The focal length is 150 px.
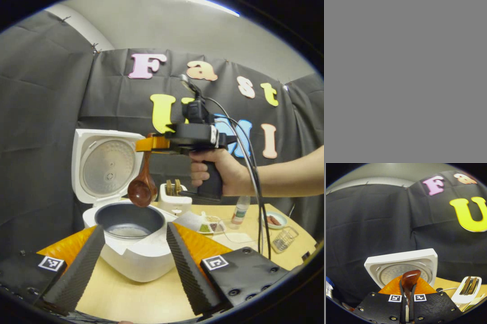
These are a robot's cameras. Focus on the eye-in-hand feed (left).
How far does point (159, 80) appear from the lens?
2.988 feet

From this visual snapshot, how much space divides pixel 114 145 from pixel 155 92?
726 mm

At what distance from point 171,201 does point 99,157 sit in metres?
0.348

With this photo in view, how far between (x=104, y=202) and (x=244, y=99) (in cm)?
127.6

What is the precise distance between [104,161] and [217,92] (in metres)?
1.021

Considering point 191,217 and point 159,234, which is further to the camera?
point 191,217

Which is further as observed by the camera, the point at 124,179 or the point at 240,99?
the point at 240,99

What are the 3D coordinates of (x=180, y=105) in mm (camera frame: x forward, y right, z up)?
(940, 144, 453)

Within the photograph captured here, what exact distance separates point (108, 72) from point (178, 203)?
3.712 feet

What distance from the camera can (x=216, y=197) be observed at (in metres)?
0.227

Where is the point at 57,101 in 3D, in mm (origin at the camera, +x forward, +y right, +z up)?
(633, -615, 443)

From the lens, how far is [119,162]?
0.459 m

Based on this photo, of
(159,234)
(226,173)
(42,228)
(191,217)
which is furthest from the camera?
(42,228)

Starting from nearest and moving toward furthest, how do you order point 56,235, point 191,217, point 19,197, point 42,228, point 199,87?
1. point 191,217
2. point 19,197
3. point 42,228
4. point 56,235
5. point 199,87

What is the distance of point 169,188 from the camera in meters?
0.657

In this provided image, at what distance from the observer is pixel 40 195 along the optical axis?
578 millimetres

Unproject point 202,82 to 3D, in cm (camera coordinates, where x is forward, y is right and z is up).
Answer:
(92.8, 35.1, 69.5)

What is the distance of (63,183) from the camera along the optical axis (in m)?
0.765

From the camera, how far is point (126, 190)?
535 mm

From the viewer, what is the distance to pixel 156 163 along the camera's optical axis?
95.9 cm

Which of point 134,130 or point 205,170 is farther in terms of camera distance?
point 134,130

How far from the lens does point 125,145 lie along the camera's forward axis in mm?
439

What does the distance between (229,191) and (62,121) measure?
94.7 centimetres
